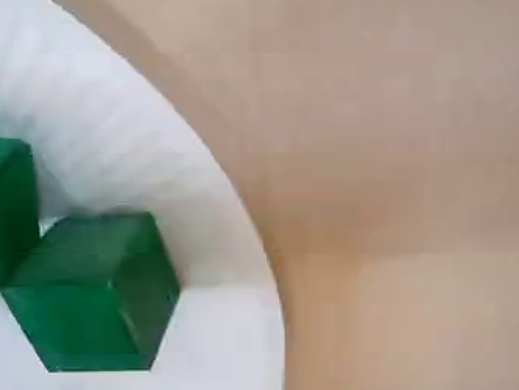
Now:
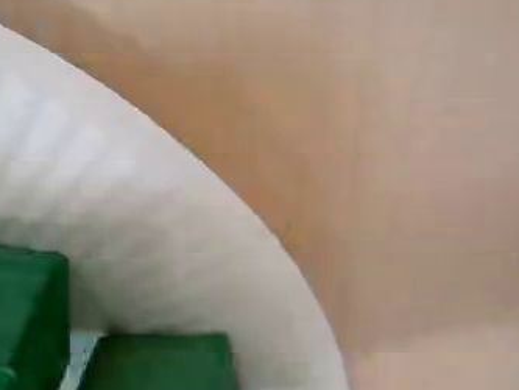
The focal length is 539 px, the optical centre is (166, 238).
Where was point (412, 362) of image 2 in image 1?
[338, 263]
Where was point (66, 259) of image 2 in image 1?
[27, 145]
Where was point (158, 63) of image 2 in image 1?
out of view
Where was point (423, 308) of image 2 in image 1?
[337, 208]
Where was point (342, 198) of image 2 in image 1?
[249, 106]
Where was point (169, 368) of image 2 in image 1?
[107, 238]
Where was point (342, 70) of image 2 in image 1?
out of view
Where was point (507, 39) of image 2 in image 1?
out of view
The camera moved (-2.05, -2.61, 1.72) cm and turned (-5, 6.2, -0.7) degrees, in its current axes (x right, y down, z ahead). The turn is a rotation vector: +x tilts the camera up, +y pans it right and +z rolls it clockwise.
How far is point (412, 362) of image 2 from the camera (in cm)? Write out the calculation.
Same point in image 1: (338, 263)
Lens distortion: small
With the camera's turn undone = (338, 263) rotated by (5, -6.2, 0.7) degrees = (276, 218)
Shift in y = 218 - 362 = -144 px
Pixels from centre = 218 - 238 = -20 px
Depth = (focal length * move down - pixels from centre * move ahead) / shift = (539 * (-2.61) - (-20) * 1.72) / (-144) = (-1406.79 - (-34.4)) / (-144) = -1372.39 / (-144) = 9.5 cm
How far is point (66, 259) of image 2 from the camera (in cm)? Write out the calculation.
Same point in image 1: (27, 145)
Lens distortion: small
With the camera's turn undone = (27, 145) rotated by (5, -6.2, 0.7) degrees = (-39, 89)
Shift in y = 89 - 259 = -170 px
Pixels from centre = 89 - 238 = -149 px
Depth = (focal length * move down - pixels from centre * move ahead) / shift = (539 * (-2.61) - (-149) * 1.72) / (-170) = (-1406.79 - (-256.28)) / (-170) = -1150.51 / (-170) = 6.8 cm
